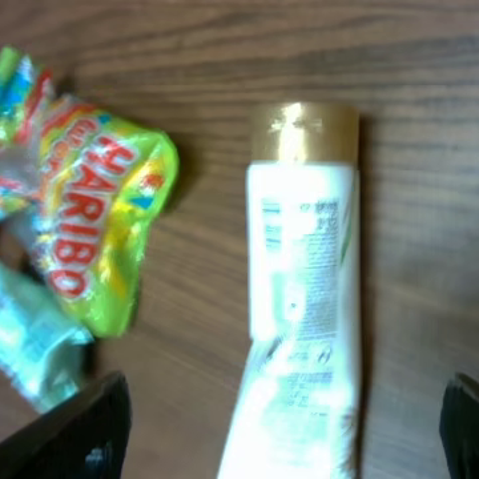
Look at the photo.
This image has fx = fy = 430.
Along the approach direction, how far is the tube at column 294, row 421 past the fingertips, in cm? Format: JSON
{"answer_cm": 7.4}

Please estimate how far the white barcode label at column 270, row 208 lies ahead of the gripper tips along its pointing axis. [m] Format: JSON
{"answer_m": 0.096}

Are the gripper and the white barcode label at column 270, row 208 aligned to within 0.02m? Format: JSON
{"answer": true}

